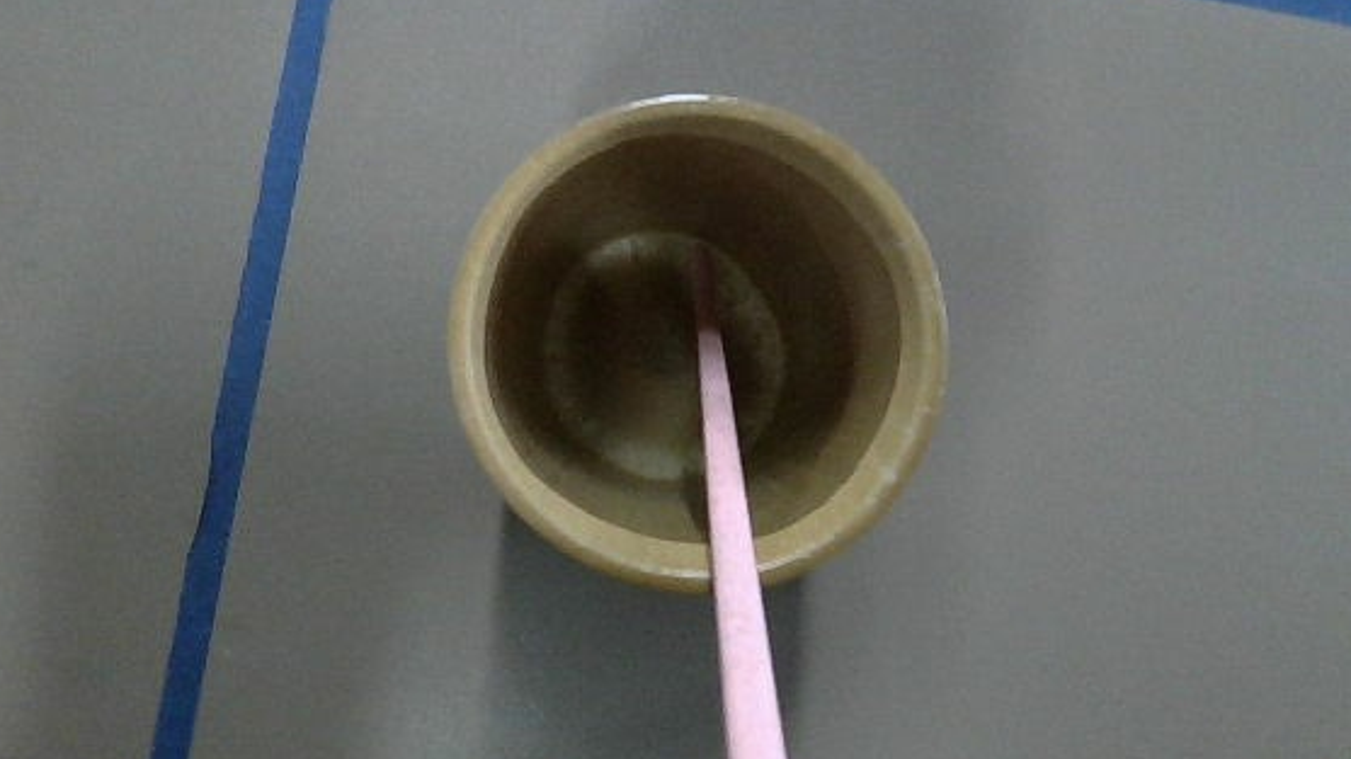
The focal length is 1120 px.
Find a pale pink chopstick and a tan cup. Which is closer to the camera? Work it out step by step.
Pale pink chopstick: pixel (748, 702), depth: about 15.2 cm
Tan cup: pixel (571, 318), depth: about 29.3 cm
Comparison: 15.2 < 29.3
Closer: pale pink chopstick
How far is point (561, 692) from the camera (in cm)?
30.8
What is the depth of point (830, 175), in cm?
19.5
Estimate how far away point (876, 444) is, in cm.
19.3
